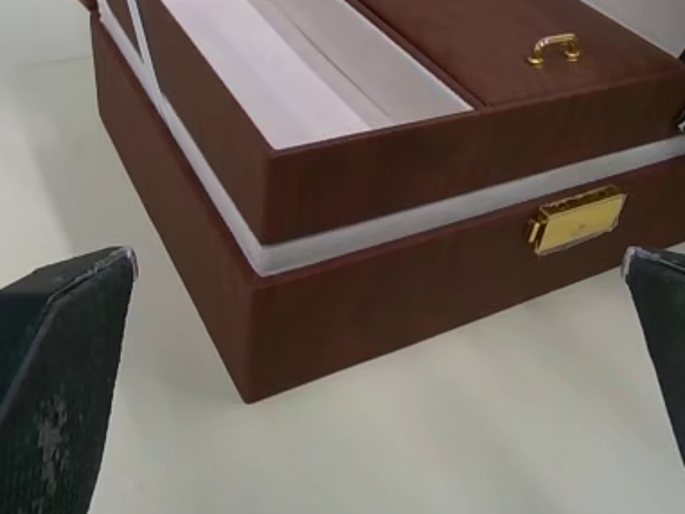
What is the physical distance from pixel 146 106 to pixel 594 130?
0.478ft

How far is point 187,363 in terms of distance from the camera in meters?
0.224

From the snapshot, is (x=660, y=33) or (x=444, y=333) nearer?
(x=444, y=333)

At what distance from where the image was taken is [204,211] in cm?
20.2

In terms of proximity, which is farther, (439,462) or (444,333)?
(444,333)

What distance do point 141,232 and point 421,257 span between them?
113 millimetres

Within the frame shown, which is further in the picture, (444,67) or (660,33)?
(660,33)

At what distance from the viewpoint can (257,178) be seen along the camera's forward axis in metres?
0.170

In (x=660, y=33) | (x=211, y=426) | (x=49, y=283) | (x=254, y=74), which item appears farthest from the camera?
(x=660, y=33)

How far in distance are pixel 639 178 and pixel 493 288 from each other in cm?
6.3

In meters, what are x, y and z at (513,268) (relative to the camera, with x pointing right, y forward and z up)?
(0.056, 0.236, -0.004)

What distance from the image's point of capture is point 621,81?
0.212 metres

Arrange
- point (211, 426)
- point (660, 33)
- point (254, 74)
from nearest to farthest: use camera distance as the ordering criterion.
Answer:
point (211, 426) < point (254, 74) < point (660, 33)

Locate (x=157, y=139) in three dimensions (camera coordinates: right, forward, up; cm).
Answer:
(-6.1, 23.2, 3.9)

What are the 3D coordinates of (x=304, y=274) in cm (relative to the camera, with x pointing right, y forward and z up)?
(-1.0, 18.6, -0.4)

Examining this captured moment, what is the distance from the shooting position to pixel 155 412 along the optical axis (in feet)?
0.687

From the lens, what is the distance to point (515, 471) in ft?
0.690

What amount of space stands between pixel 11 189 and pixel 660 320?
0.251 meters

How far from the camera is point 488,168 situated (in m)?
0.203

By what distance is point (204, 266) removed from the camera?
0.709 ft

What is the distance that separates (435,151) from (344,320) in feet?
0.182

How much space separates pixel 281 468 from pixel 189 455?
26 mm

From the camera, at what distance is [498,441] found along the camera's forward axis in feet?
0.711
